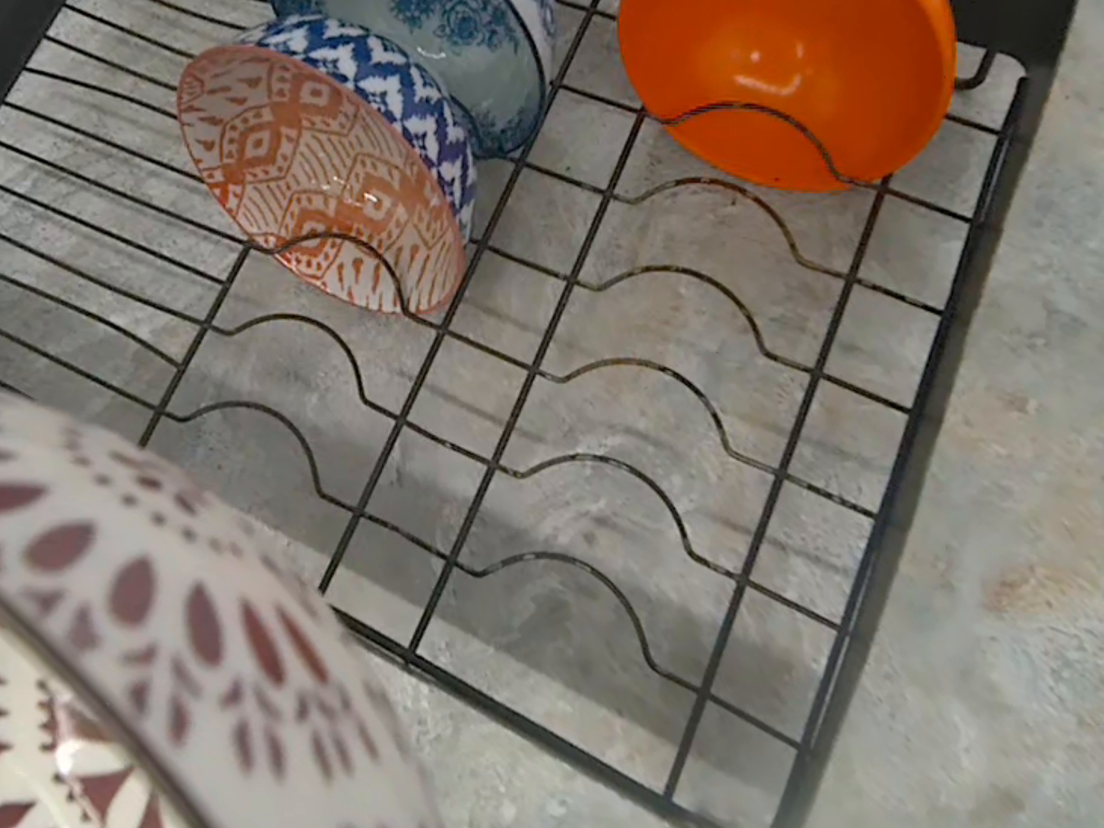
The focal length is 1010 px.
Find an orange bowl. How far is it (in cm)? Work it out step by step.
Pixel: (784, 30)
Edge pixels: (618, 37), (956, 37)
Apparent span = 956 - 618 = 338 px
Actual span ≈ 11.1 cm
Distance = focal length · actual span / apparent span = 1010 · 11.1 / 338 = 33.2 cm
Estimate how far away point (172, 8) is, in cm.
47.8
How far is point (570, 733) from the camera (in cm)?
34.0
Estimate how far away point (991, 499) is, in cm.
34.0
